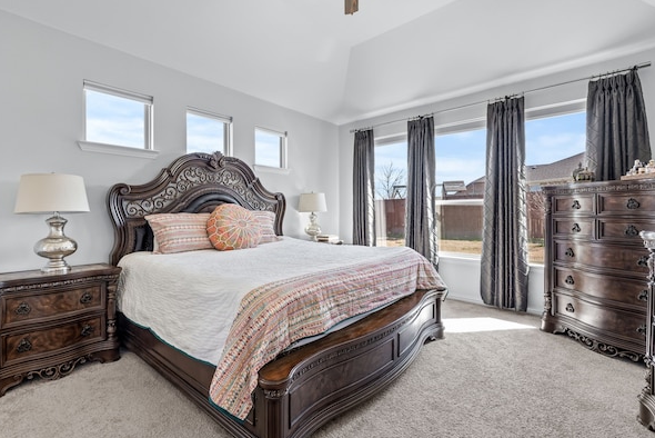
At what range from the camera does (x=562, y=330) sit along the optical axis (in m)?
3.09

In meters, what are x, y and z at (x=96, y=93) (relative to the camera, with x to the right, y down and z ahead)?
(-2.22, -1.20, 3.05)

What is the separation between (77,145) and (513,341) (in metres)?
4.32

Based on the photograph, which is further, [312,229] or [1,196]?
[312,229]

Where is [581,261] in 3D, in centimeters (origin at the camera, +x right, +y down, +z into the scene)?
(226, 38, 293)

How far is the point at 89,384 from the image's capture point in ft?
7.32

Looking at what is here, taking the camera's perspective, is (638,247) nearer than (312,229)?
Yes

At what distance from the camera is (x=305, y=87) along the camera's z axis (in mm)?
4583

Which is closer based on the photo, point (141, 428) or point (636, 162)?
point (141, 428)

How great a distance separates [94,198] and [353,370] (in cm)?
276

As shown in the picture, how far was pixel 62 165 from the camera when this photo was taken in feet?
9.11

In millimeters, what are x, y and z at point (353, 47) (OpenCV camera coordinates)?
(349, -2314, 4358)

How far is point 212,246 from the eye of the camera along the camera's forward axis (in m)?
3.20

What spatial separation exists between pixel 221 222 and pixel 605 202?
3427mm

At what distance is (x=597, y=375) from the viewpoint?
239 cm

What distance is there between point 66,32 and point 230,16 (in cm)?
146

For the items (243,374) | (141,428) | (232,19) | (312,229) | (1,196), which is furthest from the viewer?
(312,229)

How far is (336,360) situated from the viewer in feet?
5.83

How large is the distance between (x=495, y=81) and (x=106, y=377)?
193 inches

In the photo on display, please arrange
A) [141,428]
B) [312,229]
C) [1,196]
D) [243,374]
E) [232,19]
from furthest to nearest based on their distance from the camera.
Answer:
[312,229] → [232,19] → [1,196] → [141,428] → [243,374]

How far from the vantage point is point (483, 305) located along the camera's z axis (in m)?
4.17

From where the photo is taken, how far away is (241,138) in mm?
4209

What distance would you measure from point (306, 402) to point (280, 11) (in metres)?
3.69
